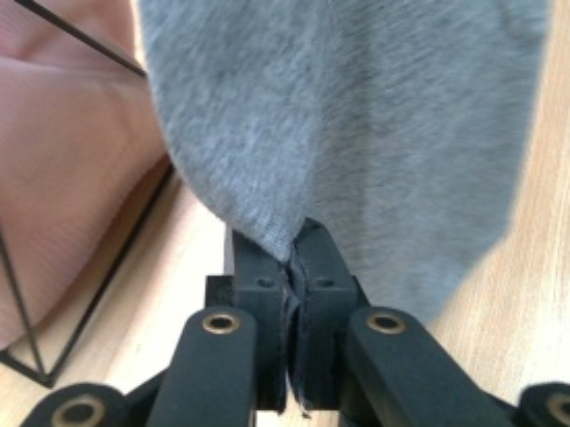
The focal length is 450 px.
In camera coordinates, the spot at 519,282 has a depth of 25.4 cm.
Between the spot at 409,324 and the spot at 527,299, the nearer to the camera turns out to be the spot at 409,324.
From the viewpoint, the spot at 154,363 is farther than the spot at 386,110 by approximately 9.0 cm.
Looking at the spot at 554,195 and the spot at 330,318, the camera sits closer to the spot at 330,318.
